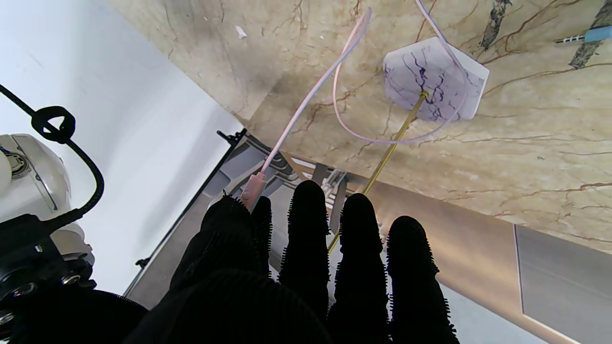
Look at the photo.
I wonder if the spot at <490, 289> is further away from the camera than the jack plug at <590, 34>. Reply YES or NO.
YES

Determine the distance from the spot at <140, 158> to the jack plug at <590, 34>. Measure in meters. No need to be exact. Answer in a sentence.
Measured point to point, the spot at <140, 158> and the jack plug at <590, 34> are 1.71 meters apart.

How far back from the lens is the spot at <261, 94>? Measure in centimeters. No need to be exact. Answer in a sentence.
In this image, the depth of the spot at <261, 94> is roughly 54 centimeters.

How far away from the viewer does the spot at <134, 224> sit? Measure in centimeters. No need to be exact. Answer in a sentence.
In camera coordinates, the spot at <134, 224> has a depth of 157 centimeters.

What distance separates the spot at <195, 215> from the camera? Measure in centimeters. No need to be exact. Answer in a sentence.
Seen from the camera, the spot at <195, 215> lies at a depth of 97 centimeters.

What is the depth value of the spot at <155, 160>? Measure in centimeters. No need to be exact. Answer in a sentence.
From the lens, the spot at <155, 160> is about 152 centimeters away.

